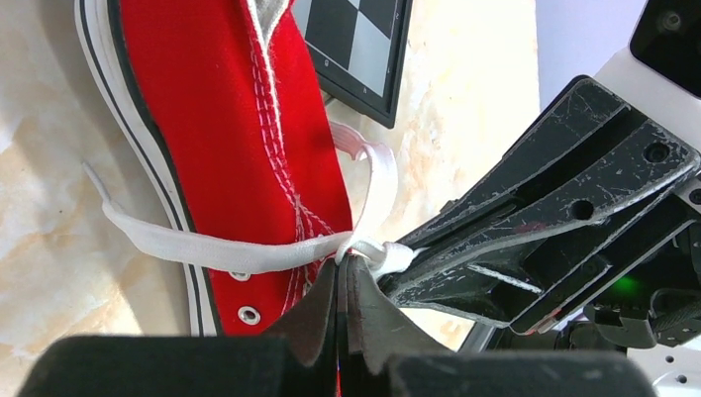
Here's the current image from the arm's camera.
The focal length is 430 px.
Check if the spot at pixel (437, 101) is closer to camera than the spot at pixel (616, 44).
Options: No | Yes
Yes
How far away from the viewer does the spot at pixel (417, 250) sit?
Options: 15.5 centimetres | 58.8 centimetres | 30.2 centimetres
15.5 centimetres
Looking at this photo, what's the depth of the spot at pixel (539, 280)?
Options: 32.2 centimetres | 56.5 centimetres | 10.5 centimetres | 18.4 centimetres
18.4 centimetres
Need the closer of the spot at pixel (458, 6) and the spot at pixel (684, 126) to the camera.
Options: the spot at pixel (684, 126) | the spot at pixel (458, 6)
the spot at pixel (684, 126)
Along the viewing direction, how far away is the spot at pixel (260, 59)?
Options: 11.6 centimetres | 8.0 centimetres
11.6 centimetres
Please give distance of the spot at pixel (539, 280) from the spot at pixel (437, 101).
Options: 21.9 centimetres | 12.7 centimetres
21.9 centimetres
